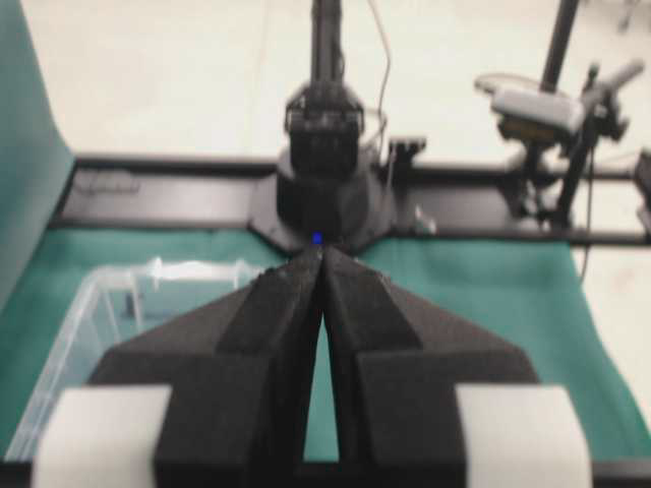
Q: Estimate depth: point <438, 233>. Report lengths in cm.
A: 85.5 centimetres
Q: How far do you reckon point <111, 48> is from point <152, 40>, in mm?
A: 171 millimetres
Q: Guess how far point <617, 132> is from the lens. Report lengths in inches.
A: 32.0 inches
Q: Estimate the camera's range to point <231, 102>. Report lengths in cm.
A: 220.5 centimetres
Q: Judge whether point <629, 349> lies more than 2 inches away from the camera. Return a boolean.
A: True
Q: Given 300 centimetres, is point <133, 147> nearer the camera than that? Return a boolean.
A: True
